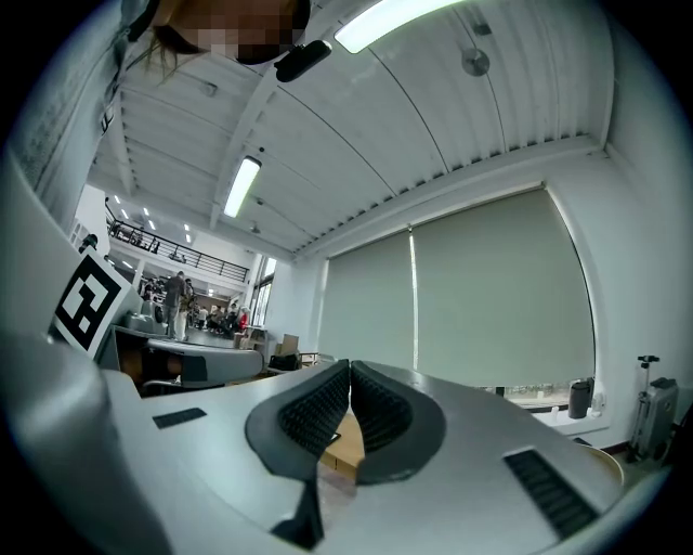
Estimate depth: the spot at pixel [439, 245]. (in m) 1.871 meters.
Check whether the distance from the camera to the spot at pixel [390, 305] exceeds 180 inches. No.
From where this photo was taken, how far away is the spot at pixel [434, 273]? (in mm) 1819 millimeters.
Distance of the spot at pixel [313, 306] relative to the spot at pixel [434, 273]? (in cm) 215.9 centimeters.
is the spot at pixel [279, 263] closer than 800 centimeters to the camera Yes.
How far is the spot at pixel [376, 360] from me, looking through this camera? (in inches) 78.8 inches.
